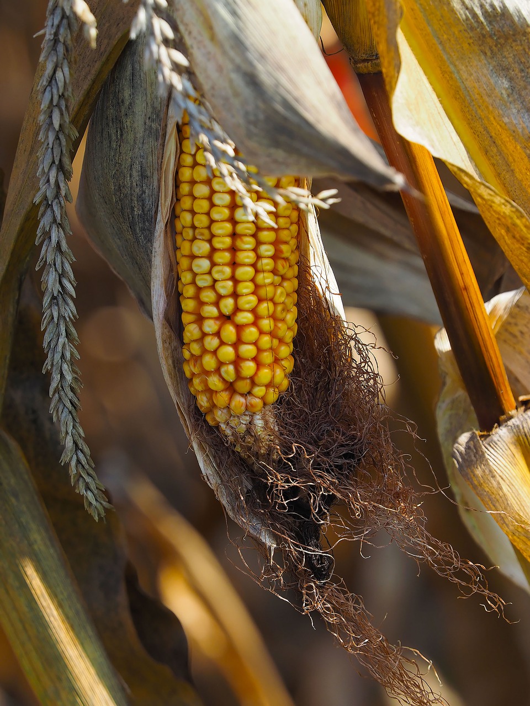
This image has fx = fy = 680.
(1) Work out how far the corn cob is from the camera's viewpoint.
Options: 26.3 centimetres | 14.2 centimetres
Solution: 26.3 centimetres
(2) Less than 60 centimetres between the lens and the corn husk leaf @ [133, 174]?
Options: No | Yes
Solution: Yes
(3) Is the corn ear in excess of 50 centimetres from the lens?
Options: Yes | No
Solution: No
